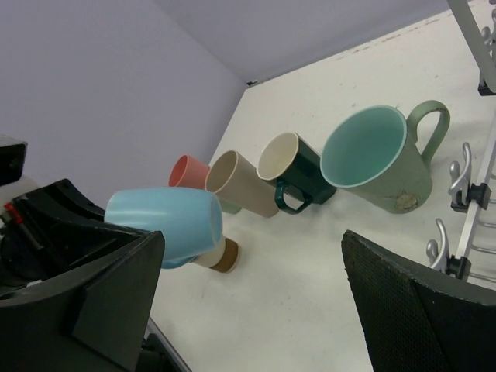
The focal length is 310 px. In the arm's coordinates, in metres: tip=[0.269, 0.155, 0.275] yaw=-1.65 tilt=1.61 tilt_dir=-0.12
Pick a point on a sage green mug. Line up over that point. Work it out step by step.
Sage green mug: pixel (370, 159)
Where the gripper would land: (456, 341)
Error right in the image ≈ 0.001 m
Error up in the image ≈ 0.215 m
Image right, in the arm's axes = (cos(yaw), sin(yaw)) = (cos(-1.65), sin(-1.65)) = (-0.079, -0.997)
Image up, in the arm's axes = (-sin(yaw), cos(yaw)) = (0.997, -0.079)
Move = error right · image right + error up · image up = 0.001 · (-0.079, -0.997) + 0.215 · (0.997, -0.079) = (0.214, -0.018) m
Target = tip + move = (0.269, 0.155) + (0.214, -0.018) = (0.483, 0.137) m
Length of the move = √(0.214² + (-0.018)²) = 0.215 m
Already lined up (within 0.02 m)? 0.215 ≥ 0.02, so no
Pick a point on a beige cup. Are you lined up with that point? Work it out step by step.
Beige cup: pixel (222, 259)
Where the gripper would land: (456, 341)
Error right in the image ≈ -0.314 m
Error up in the image ≈ 0.202 m
Image right, in the arm's axes = (cos(yaw), sin(yaw)) = (cos(-1.65), sin(-1.65)) = (-0.079, -0.997)
Image up, in the arm's axes = (-sin(yaw), cos(yaw)) = (0.997, -0.079)
Move = error right · image right + error up · image up = -0.314 · (-0.079, -0.997) + 0.202 · (0.997, -0.079) = (0.226, 0.297) m
Target = tip + move = (0.269, 0.155) + (0.226, 0.297) = (0.495, 0.452) m
Length of the move = √(0.226² + 0.297²) = 0.373 m
Lined up (within 0.02 m)? 0.373 ≥ 0.02, so no
